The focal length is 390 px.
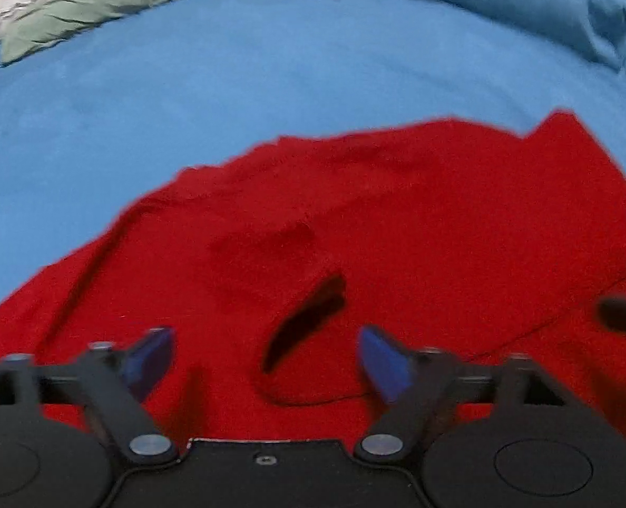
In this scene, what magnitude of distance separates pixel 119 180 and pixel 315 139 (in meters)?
0.16

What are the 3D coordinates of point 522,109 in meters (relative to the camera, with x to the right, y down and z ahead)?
(0.195, -0.127, 0.304)

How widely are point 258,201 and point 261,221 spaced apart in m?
0.02

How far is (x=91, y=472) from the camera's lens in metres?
0.05

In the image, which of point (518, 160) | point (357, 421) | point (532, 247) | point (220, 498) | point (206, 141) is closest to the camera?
point (220, 498)

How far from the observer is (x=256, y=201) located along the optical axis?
0.24 meters

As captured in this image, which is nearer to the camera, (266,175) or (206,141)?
(266,175)

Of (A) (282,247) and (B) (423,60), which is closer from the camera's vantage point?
(A) (282,247)

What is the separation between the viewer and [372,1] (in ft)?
1.93

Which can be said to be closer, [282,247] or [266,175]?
[282,247]

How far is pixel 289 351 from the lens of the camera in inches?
6.73

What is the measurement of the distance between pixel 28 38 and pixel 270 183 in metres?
0.92

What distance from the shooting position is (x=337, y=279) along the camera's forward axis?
0.609ft

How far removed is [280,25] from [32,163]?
1.312ft

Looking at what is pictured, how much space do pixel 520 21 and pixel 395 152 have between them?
0.40 m

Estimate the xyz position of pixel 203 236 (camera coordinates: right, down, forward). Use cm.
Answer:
(-6.3, -1.0, 22.3)

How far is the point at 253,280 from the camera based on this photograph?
0.20 meters

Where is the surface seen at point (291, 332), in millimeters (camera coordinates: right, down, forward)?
(-10, 36, 177)

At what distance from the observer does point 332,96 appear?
342 millimetres

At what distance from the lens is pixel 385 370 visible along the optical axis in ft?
0.39

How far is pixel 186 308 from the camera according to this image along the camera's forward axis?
19.0cm

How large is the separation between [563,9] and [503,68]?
0.16 m

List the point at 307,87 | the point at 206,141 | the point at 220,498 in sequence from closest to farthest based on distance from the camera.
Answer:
the point at 220,498 < the point at 206,141 < the point at 307,87
